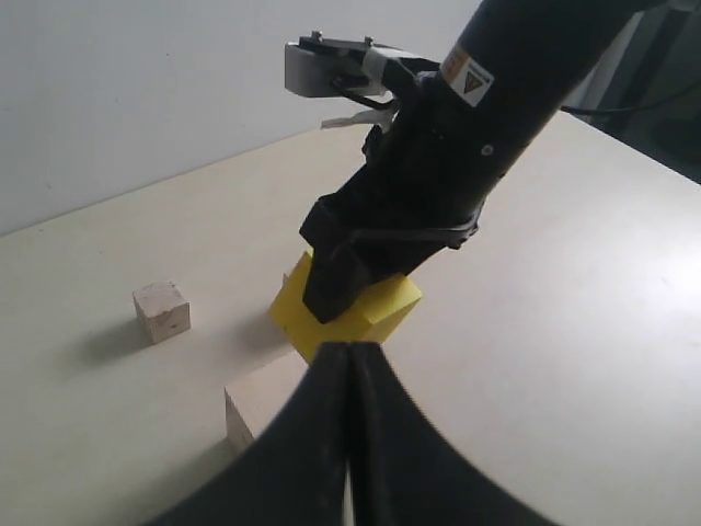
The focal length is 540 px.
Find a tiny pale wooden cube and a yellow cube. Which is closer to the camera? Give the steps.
Tiny pale wooden cube: at (161, 306), depth ≈ 50.8 cm
Yellow cube: at (386, 304), depth ≈ 32.8 cm
Depths: 32.8 < 50.8
Closer: yellow cube
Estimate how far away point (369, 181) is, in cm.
29.6
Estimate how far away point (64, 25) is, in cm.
52.1
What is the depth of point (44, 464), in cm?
43.4
